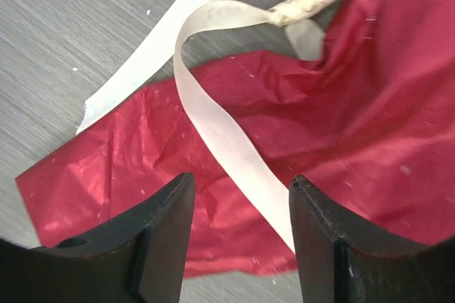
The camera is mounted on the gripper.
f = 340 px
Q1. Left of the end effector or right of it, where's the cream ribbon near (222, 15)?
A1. left

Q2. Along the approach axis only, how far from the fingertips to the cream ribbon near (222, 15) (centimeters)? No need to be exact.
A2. about 14 cm

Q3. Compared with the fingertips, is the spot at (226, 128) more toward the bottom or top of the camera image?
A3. top

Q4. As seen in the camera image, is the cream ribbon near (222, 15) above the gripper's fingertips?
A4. yes

